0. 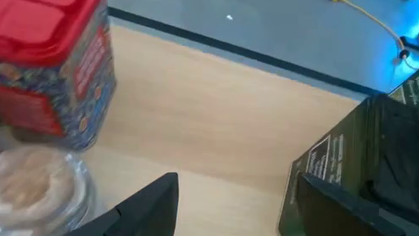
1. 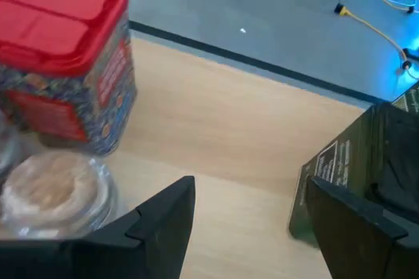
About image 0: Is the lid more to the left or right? Left.
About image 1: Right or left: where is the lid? Left.
